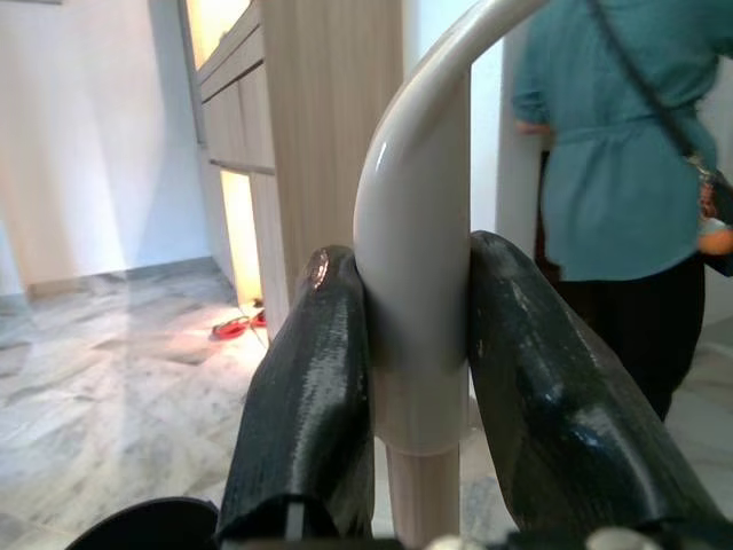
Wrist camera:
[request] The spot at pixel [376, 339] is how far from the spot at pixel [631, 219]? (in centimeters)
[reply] approx. 94.0 cm
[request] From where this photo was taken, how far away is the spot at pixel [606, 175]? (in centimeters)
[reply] approx. 88.3 cm
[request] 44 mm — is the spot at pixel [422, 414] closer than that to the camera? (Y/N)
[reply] N
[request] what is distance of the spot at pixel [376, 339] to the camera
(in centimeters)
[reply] approx. 8.6 cm
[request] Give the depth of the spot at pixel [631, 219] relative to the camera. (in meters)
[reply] approx. 0.873 m
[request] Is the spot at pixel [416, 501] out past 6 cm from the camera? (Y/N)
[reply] Y
